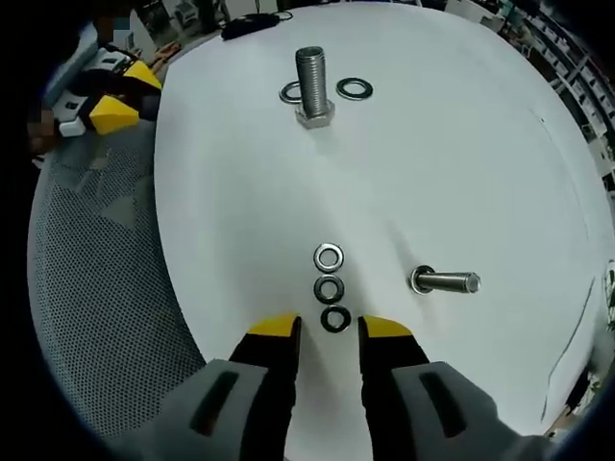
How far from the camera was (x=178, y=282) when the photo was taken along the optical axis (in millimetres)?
136

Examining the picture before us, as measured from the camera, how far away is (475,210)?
133mm

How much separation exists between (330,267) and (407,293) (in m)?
0.06

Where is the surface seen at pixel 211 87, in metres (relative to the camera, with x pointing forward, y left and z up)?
(0.184, 0.140, 0.181)

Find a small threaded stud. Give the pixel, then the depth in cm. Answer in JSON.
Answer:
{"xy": [444, 282], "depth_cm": 8.7}

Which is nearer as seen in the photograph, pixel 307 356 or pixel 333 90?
pixel 307 356

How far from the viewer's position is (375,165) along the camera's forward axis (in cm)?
14.5

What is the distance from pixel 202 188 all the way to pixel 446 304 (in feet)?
0.71

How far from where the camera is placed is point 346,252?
0.13 metres

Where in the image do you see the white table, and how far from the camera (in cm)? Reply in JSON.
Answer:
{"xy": [462, 154], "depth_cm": 14.4}

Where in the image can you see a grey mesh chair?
[95, 279]

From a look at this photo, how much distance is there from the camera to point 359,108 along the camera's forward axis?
15.8 centimetres

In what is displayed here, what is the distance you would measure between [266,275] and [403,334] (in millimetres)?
94

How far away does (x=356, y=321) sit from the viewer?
0.12 metres

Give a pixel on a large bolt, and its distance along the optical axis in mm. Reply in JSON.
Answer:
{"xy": [310, 86], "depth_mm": 118}

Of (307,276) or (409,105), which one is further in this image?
(409,105)

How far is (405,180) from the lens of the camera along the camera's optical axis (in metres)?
0.14

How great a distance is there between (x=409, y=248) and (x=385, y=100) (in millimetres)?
140

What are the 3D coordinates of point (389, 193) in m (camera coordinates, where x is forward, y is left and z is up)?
(0.140, -0.050, 0.026)

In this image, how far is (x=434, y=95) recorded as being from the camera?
16.0 cm
